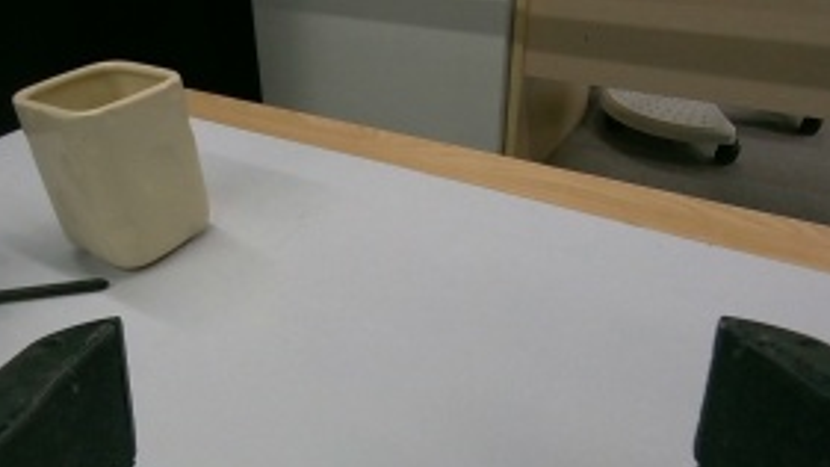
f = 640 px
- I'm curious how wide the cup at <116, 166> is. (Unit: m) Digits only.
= 0.095
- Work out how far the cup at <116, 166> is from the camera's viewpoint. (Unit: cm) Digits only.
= 36.8
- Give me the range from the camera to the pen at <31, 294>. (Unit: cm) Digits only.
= 39.7
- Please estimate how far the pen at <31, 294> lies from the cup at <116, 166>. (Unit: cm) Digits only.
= 10.1
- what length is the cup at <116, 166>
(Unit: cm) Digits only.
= 13.3
